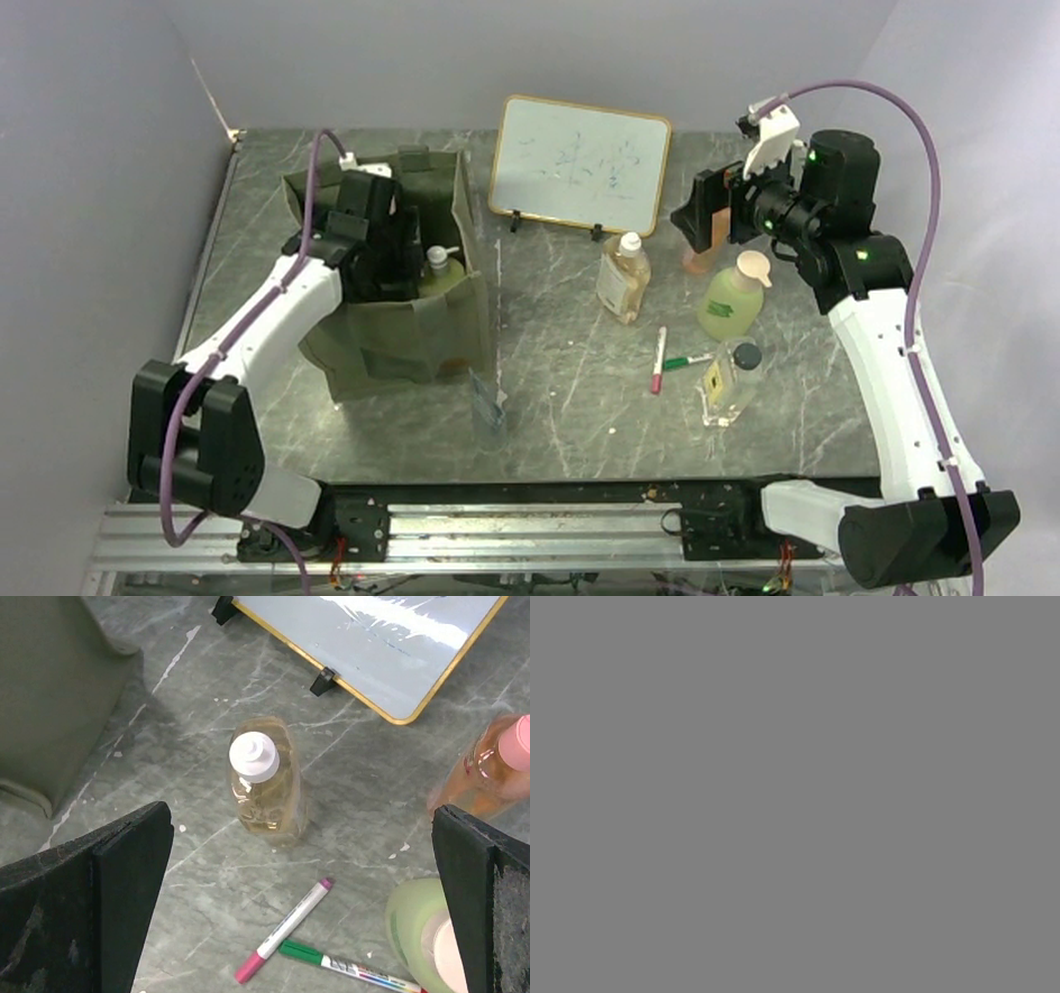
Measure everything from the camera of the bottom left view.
- the red marker at column 288, row 930 left/right from fingers: left by 2.6 centimeters
- the orange pink-capped bottle at column 501, row 767 ahead of fingertips along the gripper's pointing direction: 9.8 centimeters
- end effector to the red marker at column 288, row 930 axial: 5.7 centimeters
- the green marker at column 350, row 968 along-axis distance ahead of gripper: 2.5 centimeters
- distance, fingertips to the peach pump at column 449, row 961: 15.6 centimeters
- L/R offset from the jaws to the orange pink-capped bottle at column 501, row 767: right by 12.3 centimeters
